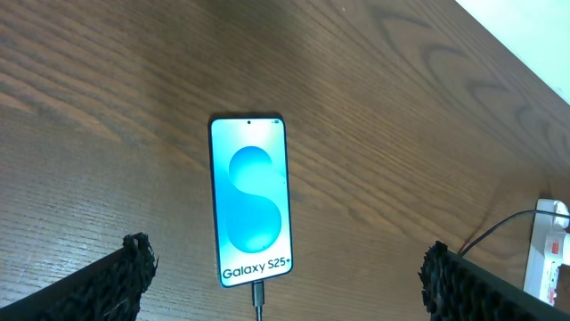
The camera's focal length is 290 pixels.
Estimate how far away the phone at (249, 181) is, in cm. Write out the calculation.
Physical size ≈ 15.8 cm
Endpoints: (246, 114), (255, 280)
Size in the image = √((255 − 246)² + (280 − 114)²) = 166 px
Distance from the camera = focal length × physical size / size in the image = 290 × 15.8 / 166 = 27.6 cm
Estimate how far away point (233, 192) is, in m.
0.27
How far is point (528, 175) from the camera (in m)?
0.51
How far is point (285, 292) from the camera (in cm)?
30.0
